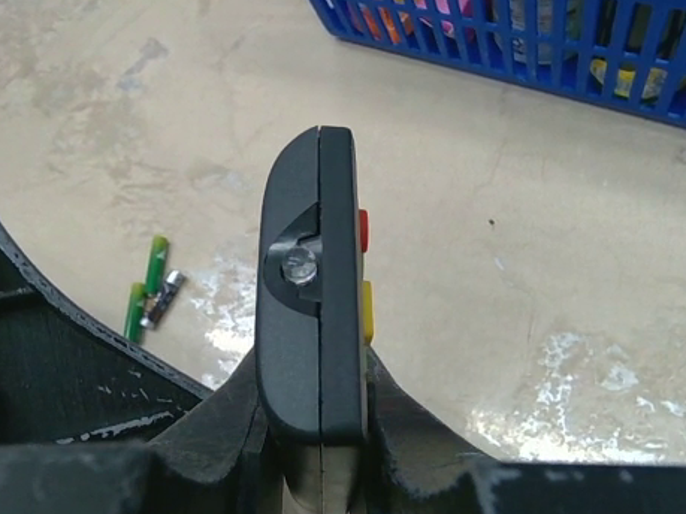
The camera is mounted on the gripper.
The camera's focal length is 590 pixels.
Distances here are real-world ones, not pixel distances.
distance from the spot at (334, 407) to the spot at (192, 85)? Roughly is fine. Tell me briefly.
Around 450 mm.
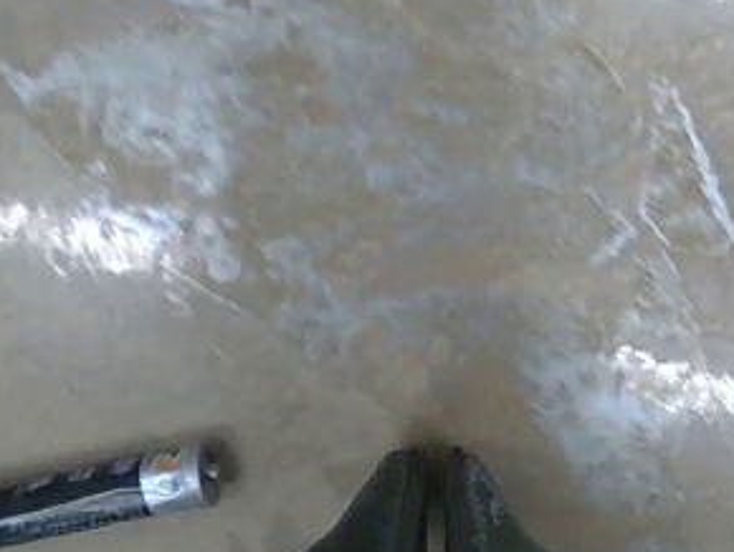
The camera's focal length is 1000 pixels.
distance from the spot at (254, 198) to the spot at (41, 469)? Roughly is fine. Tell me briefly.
Around 55 mm.
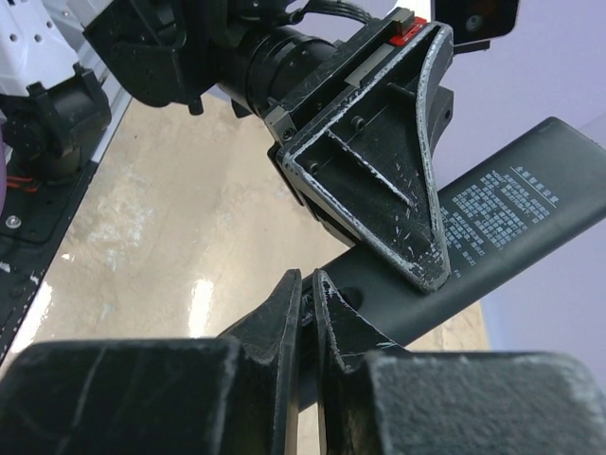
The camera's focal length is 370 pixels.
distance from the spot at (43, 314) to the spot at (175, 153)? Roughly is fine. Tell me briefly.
Around 276 mm.
